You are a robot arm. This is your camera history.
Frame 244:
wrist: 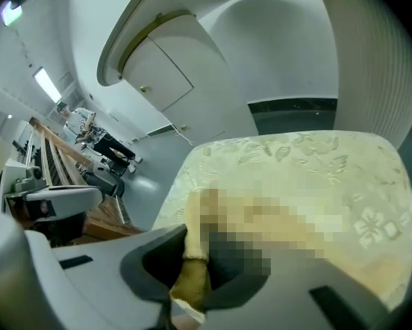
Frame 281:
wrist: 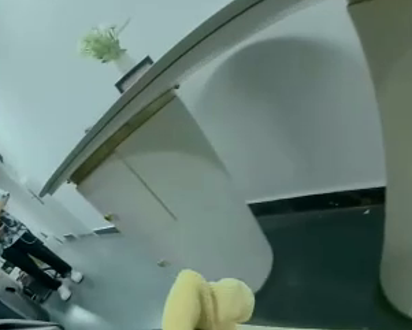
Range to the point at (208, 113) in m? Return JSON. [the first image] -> {"answer_m": 0.42}
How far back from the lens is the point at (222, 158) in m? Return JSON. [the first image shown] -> {"answer_m": 0.16}
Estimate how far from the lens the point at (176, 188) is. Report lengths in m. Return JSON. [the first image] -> {"answer_m": 0.18}
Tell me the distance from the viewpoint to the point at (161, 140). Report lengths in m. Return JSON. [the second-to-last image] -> {"answer_m": 1.79}
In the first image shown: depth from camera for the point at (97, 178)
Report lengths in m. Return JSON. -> {"answer_m": 1.22}
